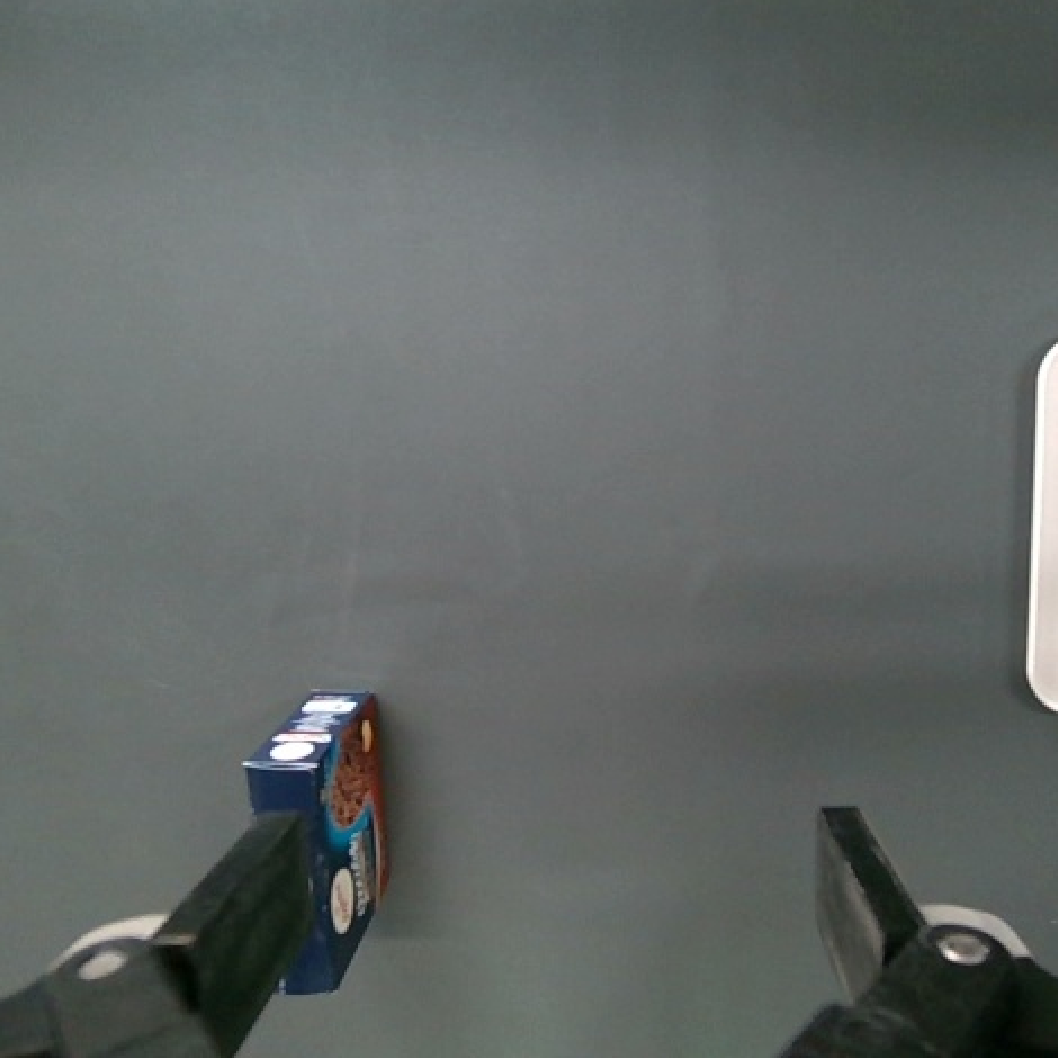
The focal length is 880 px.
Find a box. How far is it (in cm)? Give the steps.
Pixel: (320, 766)
Opposite edges: (308, 699), (327, 991)
Size in the image = sqrt((327 - 308)^2 + (991 - 699)^2) = 293 px
Actual size ≈ 18.3 cm
Distance from the camera = focal length * actual size / size in the image = 880 * 18.3 / 293 = 55.0 cm
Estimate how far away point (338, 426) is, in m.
0.58
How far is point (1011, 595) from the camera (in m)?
0.60
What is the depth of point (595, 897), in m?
0.64
